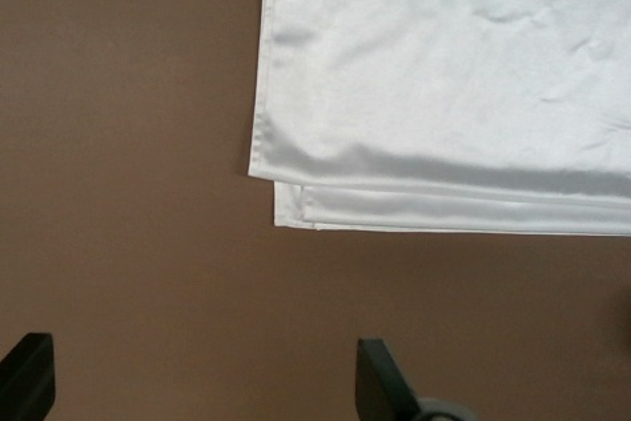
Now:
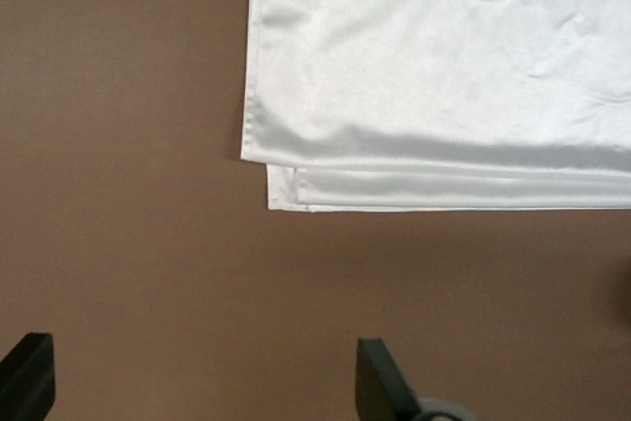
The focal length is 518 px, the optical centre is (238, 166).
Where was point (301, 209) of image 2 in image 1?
[307, 227]
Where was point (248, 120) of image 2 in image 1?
[256, 137]
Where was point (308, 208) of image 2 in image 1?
[313, 226]
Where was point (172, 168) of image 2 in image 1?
[180, 182]
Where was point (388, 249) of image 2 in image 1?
[392, 269]
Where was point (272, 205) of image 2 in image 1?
[278, 222]
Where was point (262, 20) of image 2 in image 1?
[274, 38]
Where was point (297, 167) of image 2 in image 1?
[304, 185]
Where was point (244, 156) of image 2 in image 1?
[251, 173]
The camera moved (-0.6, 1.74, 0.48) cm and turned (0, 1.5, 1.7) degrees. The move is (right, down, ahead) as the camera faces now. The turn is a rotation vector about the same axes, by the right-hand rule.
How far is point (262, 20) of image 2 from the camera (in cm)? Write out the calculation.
Same point in image 1: (274, 38)
Lens distortion: small
With the camera's turn undone = (274, 38) rotated by (0, -1.5, -1.7) degrees = (257, 37)
Disparity in y = 37 - 20 = 17 px
Pixels from centre = 37 - 166 = -129 px
Depth = (focal length × move down - pixels from centre × move ahead) / disparity = (518 × 1.74 - (-129) × 0.48) / 17 = (901.32 - (-61.92)) / 17 = 963.24 / 17 = 56.7 cm
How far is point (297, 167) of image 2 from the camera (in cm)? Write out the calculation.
Same point in image 1: (304, 185)
Lens distortion: small
With the camera's turn undone = (304, 185) rotated by (0, -1.5, -1.7) degrees = (291, 183)
Disparity in y = 183 - 167 = 16 px
Pixels from centre = 183 - 166 = 17 px
Depth = (focal length × move down - pixels from centre × move ahead) / disparity = (518 × 1.74 - 17 × 0.48) / 16 = (901.32 - 8.16) / 16 = 893.16 / 16 = 55.8 cm
